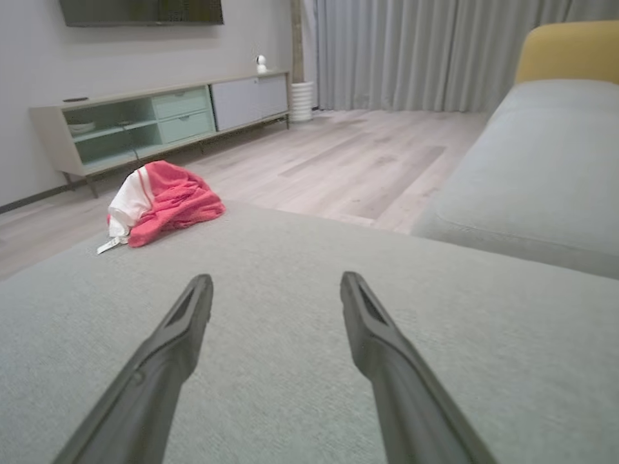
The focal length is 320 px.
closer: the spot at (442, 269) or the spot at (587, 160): spot at (442, 269)
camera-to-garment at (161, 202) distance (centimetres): 46.9
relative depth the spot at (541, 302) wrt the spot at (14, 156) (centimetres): -132.2
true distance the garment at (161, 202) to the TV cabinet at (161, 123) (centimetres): 180.7
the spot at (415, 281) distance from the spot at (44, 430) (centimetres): 33.7
